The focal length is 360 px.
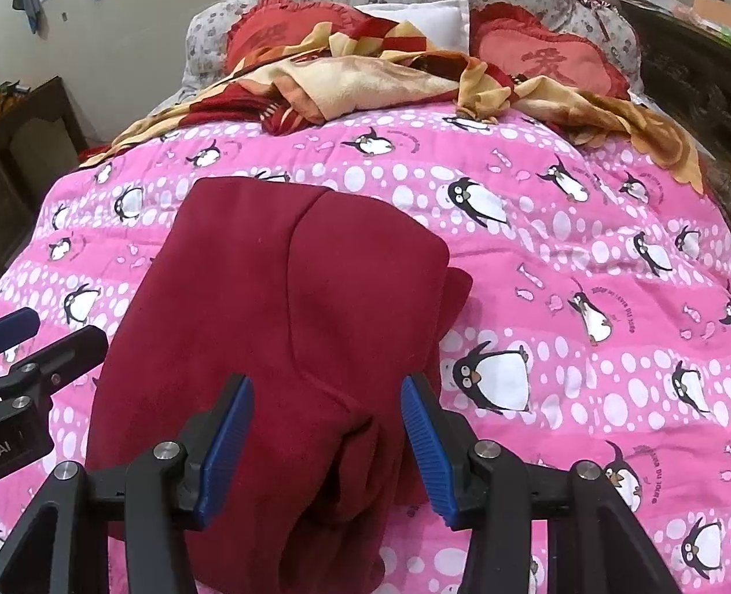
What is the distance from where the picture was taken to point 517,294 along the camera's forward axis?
0.235 metres

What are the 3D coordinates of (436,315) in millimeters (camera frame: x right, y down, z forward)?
(36, 10, 180)

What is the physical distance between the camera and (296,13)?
59.8 centimetres

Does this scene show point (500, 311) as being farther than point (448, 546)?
Yes

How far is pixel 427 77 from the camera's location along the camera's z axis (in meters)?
0.380

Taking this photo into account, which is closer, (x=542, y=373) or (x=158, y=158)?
(x=542, y=373)

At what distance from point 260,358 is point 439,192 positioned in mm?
186

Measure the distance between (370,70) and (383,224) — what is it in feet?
0.895

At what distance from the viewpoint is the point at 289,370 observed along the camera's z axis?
0.171 m

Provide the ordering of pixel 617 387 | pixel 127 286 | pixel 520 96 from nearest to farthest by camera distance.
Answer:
pixel 617 387 < pixel 127 286 < pixel 520 96

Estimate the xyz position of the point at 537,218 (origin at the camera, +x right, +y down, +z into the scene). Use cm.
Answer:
(15.3, -6.7, 28.3)

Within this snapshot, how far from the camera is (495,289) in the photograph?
23.8 cm

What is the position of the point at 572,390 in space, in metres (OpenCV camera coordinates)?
(0.144, 0.064, 0.211)

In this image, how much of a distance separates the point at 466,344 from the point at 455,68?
355 millimetres

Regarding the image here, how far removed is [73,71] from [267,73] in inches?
60.94

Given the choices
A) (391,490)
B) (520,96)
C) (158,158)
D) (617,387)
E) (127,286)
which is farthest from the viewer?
(520,96)

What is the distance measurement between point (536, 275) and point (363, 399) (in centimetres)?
17.3

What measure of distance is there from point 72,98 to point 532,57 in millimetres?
1945

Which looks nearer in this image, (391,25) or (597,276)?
(597,276)

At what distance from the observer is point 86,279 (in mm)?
299

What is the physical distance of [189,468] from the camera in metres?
0.067

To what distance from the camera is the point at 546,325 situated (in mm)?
226

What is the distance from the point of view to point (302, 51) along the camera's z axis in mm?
487
